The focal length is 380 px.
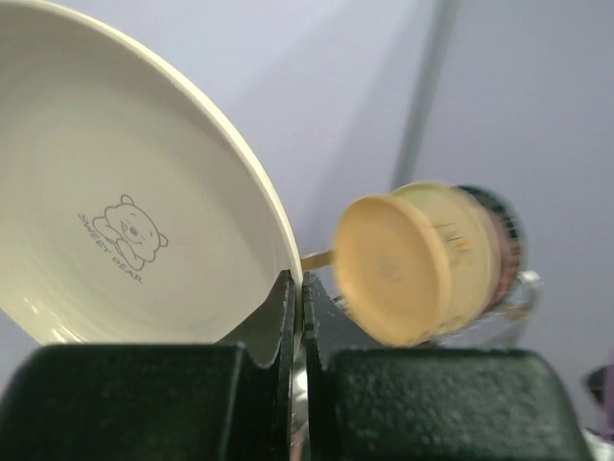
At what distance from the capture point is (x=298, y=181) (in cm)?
79.6

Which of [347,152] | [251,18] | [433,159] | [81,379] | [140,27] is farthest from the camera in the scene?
[433,159]

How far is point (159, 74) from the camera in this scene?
118 millimetres

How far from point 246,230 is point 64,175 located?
0.09 m

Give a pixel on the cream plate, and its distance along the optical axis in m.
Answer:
(126,192), 0.165 m

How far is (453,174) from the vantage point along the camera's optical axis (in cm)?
88.0

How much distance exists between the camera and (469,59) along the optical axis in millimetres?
793

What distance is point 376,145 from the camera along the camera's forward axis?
2.944ft

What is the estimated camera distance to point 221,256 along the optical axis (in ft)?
0.55

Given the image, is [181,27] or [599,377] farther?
[181,27]

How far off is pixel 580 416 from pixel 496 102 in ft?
2.20

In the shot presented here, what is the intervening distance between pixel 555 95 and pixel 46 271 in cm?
81.5

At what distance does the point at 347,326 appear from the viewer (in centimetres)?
9.1

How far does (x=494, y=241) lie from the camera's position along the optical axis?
465 millimetres

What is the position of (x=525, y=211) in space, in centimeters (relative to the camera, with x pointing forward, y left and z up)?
(76.8, -44.9, 4.6)

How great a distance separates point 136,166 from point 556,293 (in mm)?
841

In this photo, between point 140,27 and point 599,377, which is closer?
point 599,377

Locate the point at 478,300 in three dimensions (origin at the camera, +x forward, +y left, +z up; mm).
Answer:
(450, -206, -80)
